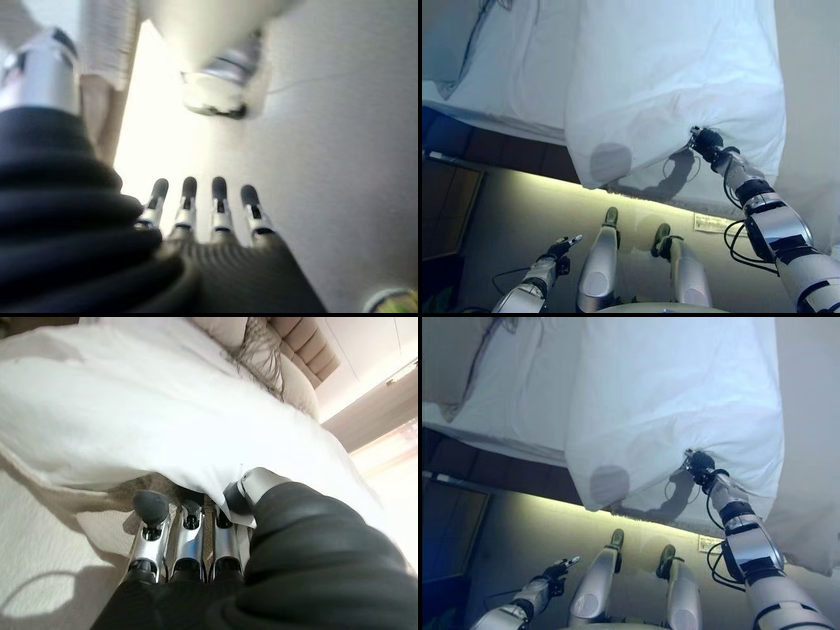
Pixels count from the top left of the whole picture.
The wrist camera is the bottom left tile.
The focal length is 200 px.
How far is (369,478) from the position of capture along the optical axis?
2636mm

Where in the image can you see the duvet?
(130, 415)

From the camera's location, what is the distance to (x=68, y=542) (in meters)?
0.21

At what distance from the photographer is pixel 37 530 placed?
0.20 metres

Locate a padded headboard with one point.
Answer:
(307,346)

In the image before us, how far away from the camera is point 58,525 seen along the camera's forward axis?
0.21 m

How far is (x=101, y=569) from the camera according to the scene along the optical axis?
0.671 feet

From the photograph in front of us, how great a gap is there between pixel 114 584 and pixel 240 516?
17.2 centimetres

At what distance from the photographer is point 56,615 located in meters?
0.18

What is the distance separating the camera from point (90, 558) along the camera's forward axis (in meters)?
0.20

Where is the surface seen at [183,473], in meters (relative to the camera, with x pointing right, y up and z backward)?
(-0.013, 0.001, -0.107)

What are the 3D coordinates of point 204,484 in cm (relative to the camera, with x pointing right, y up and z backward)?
(-0.2, -0.5, -10.9)

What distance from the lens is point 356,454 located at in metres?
2.74

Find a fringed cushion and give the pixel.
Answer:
[229,327]

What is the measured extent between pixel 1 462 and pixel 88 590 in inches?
6.83
